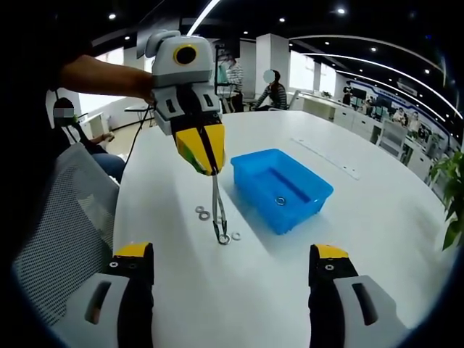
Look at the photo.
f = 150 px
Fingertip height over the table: 7 centimetres
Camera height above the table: 20 centimetres
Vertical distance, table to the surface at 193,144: 14 centimetres
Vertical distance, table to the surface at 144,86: 21 centimetres
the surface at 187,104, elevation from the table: 17 centimetres
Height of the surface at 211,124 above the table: 15 centimetres
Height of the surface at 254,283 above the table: 0 centimetres
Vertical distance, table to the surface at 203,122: 16 centimetres
